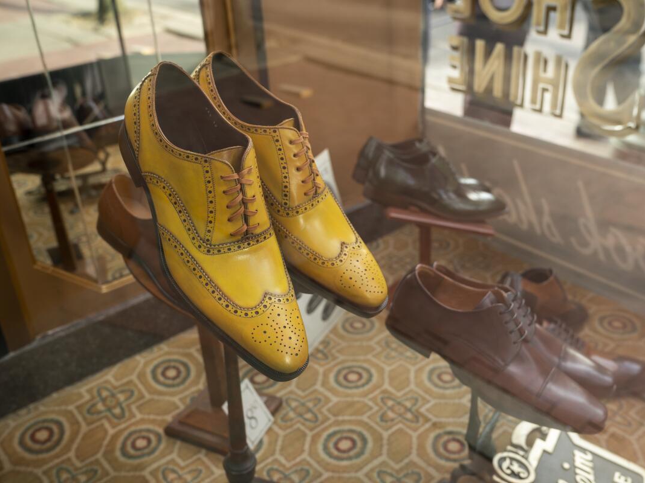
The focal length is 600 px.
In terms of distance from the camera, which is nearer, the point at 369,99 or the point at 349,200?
the point at 349,200

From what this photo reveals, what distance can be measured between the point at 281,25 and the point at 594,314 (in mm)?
1021

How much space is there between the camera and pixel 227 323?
698 mm

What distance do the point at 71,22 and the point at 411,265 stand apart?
833 mm

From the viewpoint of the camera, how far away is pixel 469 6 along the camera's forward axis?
160 centimetres

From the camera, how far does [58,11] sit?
1.20m

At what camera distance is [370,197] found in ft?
4.38

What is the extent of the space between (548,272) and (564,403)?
1.50 ft

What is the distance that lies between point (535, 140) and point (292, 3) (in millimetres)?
728

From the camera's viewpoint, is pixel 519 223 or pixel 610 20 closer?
pixel 610 20

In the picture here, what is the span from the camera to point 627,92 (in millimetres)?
1482

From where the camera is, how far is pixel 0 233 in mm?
1268

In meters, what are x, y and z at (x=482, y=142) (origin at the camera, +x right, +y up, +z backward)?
(0.46, 0.29, -1.74)

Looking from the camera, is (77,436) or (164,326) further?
(164,326)

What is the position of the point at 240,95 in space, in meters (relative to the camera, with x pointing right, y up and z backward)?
(-0.11, 0.19, -0.78)

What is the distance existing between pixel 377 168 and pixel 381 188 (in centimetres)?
4

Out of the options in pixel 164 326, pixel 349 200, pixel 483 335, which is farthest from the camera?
pixel 164 326

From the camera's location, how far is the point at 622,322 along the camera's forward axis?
1.41 m

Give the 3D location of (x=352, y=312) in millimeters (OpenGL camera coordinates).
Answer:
(39, -90, -768)

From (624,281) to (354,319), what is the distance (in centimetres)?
70

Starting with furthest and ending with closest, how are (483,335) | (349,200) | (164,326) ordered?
1. (164,326)
2. (349,200)
3. (483,335)

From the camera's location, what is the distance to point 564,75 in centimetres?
146

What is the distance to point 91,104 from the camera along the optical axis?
126cm
